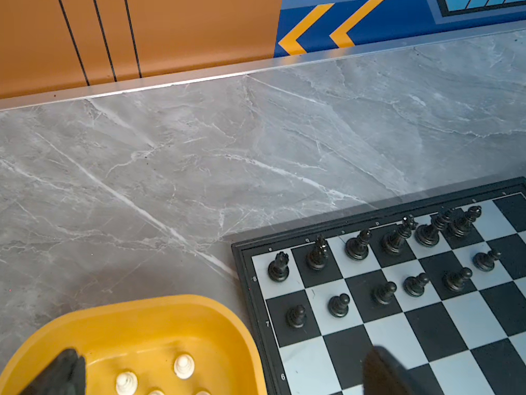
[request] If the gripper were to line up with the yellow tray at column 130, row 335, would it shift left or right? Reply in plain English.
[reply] The lateral correction needed for the yellow tray at column 130, row 335 is to the left.
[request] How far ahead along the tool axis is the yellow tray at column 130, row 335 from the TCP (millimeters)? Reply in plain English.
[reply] In the gripper's forward direction, the gap from the tips to the yellow tray at column 130, row 335 measures 122mm.
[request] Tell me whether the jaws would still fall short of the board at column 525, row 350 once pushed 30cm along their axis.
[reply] no
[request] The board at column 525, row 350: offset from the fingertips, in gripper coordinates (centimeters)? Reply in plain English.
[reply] In the end effector's own frame, reaching the board at column 525, row 350 takes a move of 23.4cm right, 14.9cm down and 11.7cm forward.
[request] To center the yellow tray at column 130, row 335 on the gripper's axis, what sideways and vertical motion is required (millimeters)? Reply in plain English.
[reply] To line the gripper up with the yellow tray at column 130, row 335 in its own frame, it should move 68mm left and 135mm down.
